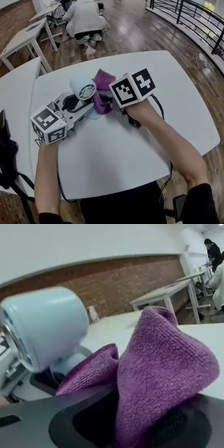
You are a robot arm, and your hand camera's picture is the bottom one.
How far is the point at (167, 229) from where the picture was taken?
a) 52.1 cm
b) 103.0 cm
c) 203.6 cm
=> c) 203.6 cm
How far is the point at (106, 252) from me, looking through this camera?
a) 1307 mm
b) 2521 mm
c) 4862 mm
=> a) 1307 mm
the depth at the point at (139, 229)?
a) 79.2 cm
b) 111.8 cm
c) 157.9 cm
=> c) 157.9 cm
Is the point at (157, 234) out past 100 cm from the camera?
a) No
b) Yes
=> b) Yes
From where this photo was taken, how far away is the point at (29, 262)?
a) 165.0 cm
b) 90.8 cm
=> b) 90.8 cm
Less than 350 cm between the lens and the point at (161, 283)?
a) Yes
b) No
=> a) Yes
